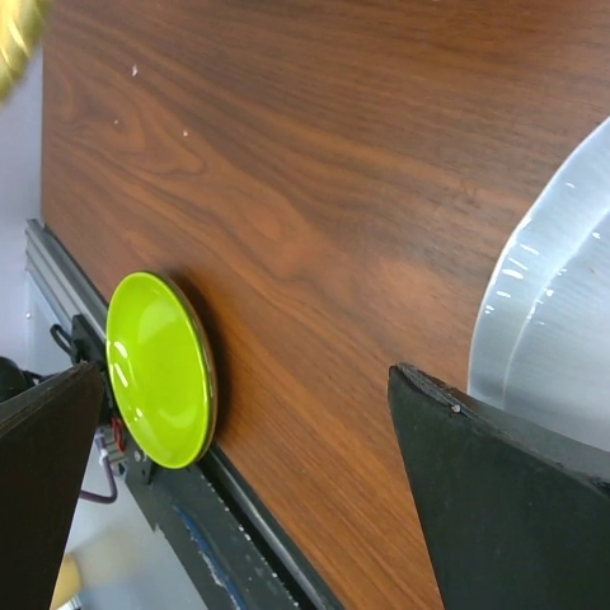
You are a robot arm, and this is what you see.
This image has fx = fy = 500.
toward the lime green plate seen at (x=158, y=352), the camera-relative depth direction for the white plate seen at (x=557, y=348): farther
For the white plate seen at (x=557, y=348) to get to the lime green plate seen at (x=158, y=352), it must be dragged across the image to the left.
